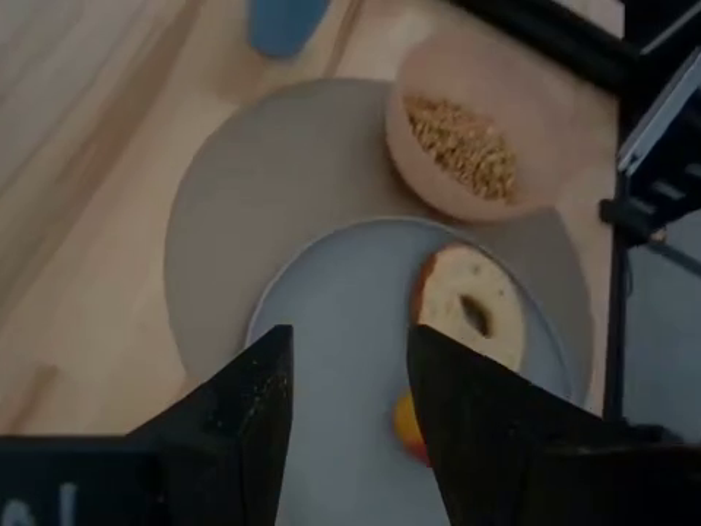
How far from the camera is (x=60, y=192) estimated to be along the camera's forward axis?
1.029 feet

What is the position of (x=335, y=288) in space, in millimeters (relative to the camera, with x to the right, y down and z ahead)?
(-13, 20, 364)

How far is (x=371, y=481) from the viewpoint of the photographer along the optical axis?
0.322 metres

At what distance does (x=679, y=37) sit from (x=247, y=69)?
18.37 inches

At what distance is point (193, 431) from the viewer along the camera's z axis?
2.30 inches

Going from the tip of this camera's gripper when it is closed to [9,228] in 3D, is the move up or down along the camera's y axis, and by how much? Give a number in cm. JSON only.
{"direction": "up", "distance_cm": 4.3}

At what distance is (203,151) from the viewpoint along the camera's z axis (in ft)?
1.205

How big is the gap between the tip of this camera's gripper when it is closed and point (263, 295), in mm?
229

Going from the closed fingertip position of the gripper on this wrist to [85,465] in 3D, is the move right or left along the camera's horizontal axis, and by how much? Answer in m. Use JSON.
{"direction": "left", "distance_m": 0.020}

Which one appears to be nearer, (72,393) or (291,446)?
(72,393)

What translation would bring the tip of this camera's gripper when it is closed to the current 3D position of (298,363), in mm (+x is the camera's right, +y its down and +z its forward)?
(-38, 50, 222)

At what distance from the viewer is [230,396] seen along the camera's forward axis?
6.8 centimetres

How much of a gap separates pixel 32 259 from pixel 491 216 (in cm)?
34.1

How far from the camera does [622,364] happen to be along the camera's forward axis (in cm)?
45.7

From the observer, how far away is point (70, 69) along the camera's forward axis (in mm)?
349

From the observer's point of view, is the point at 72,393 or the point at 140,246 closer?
the point at 72,393

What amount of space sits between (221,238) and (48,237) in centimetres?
11.5

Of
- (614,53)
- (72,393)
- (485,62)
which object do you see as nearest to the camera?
(72,393)

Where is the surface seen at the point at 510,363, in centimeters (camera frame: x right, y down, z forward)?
(12.5, 7.9, 38.3)

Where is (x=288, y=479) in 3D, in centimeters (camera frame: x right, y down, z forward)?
(-4.0, 14.0, 30.0)

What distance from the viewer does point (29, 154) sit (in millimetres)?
315

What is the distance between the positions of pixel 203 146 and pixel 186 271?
0.348ft

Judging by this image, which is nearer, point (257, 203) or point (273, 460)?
point (273, 460)

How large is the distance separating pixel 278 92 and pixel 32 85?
192 mm

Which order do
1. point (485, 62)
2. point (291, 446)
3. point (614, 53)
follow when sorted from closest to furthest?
point (291, 446)
point (485, 62)
point (614, 53)

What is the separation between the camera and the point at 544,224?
18.87 inches

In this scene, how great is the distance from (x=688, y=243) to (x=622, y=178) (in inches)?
68.88
